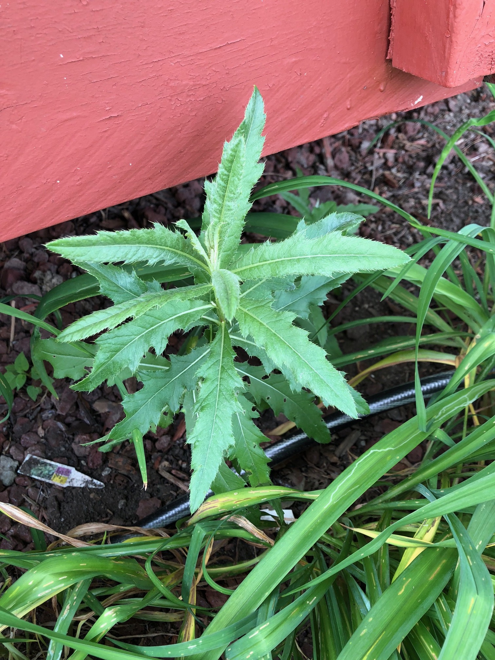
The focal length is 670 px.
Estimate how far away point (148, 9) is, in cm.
68.5
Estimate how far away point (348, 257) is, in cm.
59.5
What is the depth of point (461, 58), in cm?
80.3
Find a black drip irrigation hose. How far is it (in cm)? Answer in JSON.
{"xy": [307, 442], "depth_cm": 88.6}
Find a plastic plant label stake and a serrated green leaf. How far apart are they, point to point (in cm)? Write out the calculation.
Plastic plant label stake: at (56, 473), depth ≈ 87.6 cm
Serrated green leaf: at (214, 415), depth ≈ 61.6 cm
Gap in the image plane ≈ 24.6 cm
Depth gap = 87.6 - 61.6 = 26.0 cm
Straight-line distance = √(gap in the image plane² + depth gap²) = √(24.6² + 26.0²) = 35.8 cm
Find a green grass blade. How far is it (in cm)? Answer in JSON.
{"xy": [323, 181], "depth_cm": 82.7}
